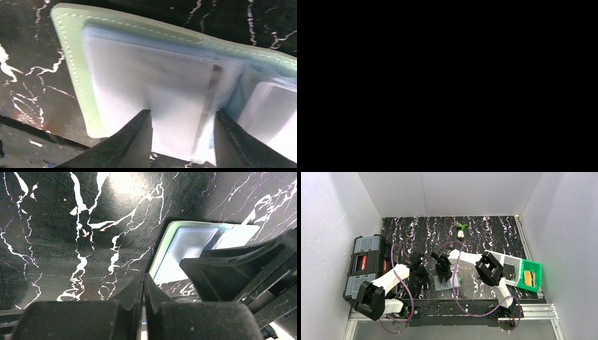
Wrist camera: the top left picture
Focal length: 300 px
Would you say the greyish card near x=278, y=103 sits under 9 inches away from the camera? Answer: yes
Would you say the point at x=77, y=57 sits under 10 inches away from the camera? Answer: yes
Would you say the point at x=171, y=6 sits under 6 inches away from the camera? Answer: yes
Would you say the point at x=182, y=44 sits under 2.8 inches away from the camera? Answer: no
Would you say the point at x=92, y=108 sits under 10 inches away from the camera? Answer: yes
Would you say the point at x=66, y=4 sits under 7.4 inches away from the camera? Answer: yes
